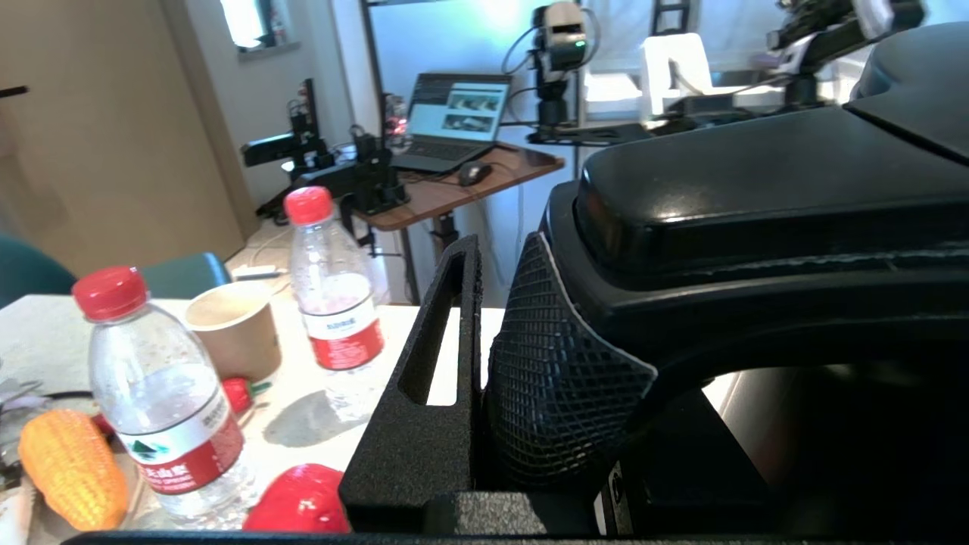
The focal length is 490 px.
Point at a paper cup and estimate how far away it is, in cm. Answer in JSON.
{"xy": [235, 329], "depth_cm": 44.3}
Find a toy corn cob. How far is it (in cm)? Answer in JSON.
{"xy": [72, 465], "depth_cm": 37.2}
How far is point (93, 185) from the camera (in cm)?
191.1
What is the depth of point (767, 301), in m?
0.051
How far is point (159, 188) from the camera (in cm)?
221.9
